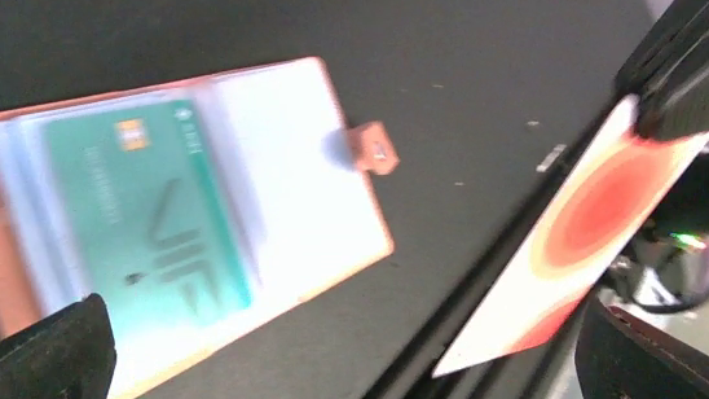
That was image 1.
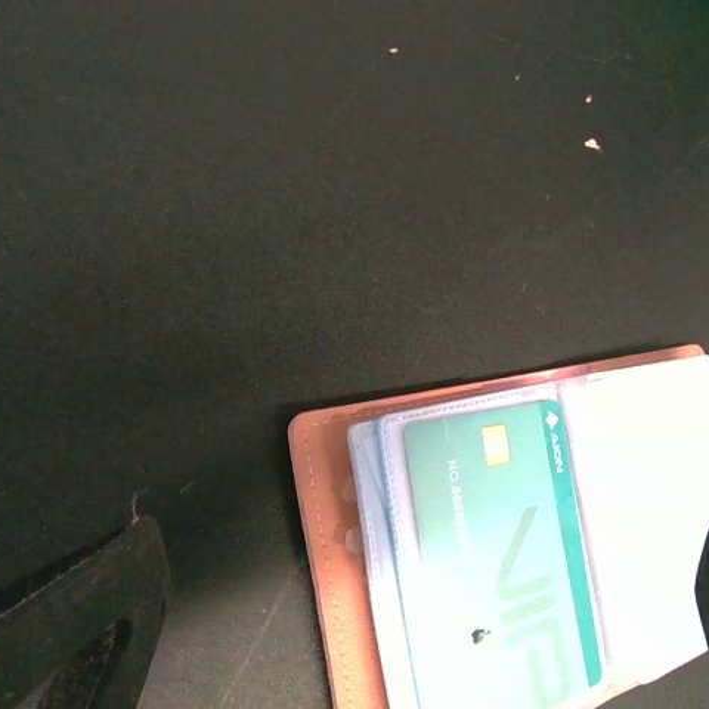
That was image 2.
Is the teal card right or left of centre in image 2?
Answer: Right
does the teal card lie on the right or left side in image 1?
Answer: Left
